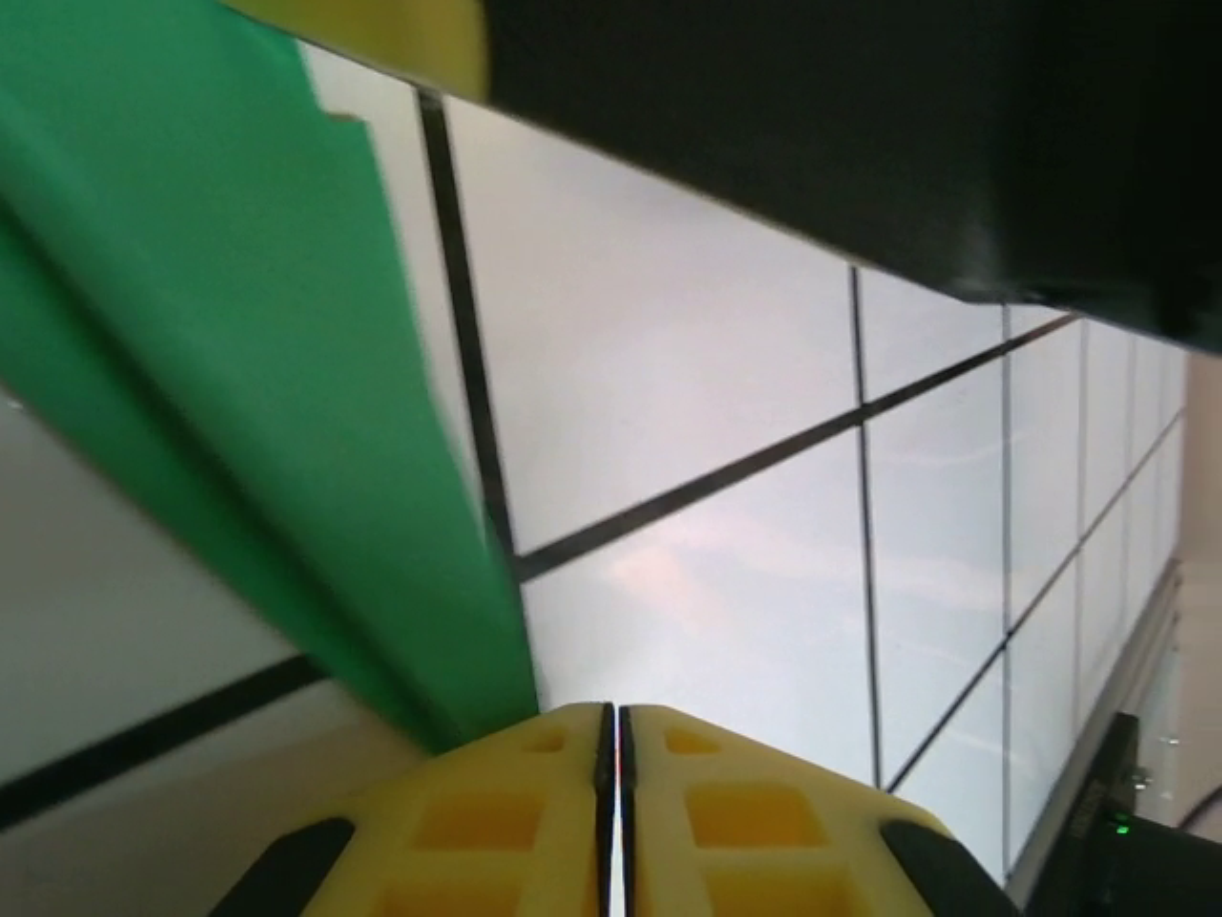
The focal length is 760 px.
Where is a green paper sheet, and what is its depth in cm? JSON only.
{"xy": [205, 310], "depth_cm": 6.9}
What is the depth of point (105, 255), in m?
0.063
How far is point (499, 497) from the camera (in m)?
0.096
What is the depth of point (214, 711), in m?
0.073
